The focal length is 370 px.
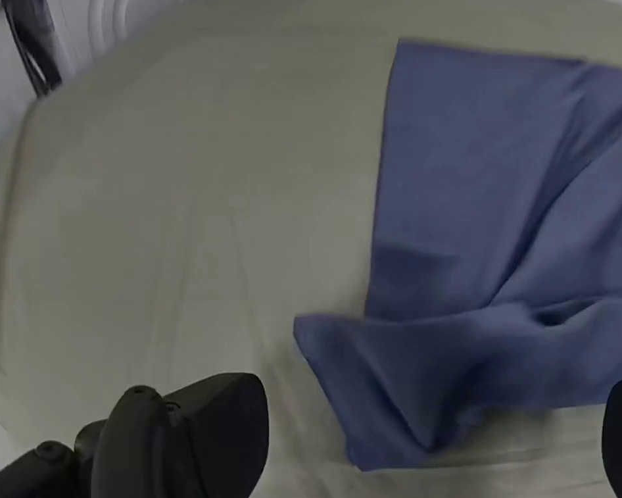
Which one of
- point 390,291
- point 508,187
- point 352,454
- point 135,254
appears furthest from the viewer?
point 135,254

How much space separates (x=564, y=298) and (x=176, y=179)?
310 mm

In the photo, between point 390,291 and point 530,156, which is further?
point 530,156

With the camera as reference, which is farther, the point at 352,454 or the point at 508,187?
the point at 508,187

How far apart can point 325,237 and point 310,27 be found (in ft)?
1.295

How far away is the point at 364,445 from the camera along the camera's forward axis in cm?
15.7

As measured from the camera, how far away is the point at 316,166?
0.294 meters

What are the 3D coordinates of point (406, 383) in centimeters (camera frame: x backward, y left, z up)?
(-15.0, -3.8, -5.8)

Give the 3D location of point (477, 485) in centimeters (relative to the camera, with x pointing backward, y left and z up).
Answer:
(-14.1, -6.8, -11.4)

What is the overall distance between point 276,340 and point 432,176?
0.159 metres

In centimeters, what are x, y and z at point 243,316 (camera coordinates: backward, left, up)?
(-22.7, 4.2, -4.0)

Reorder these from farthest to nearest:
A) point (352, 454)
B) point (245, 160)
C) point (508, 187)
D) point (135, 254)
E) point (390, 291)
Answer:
1. point (245, 160)
2. point (135, 254)
3. point (508, 187)
4. point (390, 291)
5. point (352, 454)

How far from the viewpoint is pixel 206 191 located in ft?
0.986

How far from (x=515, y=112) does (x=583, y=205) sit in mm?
132

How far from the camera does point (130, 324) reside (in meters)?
0.239

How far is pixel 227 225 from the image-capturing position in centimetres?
27.4

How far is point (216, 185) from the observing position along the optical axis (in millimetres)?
302

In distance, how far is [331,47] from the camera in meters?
0.434

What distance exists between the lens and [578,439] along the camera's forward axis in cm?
13.7

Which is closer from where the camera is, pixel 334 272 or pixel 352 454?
pixel 352 454

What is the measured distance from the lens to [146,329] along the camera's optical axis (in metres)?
0.234

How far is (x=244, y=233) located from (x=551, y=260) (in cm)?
20.3

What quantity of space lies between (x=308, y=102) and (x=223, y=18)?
0.376 m
